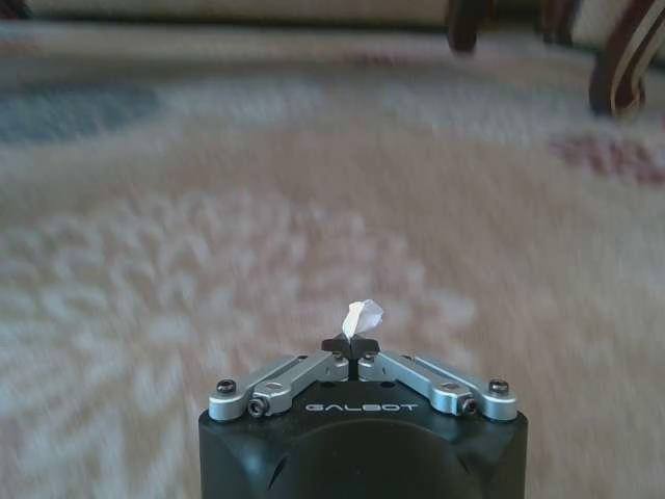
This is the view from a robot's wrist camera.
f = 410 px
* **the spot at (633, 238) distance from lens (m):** 0.417
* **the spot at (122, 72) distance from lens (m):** 0.941
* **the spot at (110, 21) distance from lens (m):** 1.553
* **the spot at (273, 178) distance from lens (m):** 0.504
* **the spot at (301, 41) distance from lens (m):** 1.417
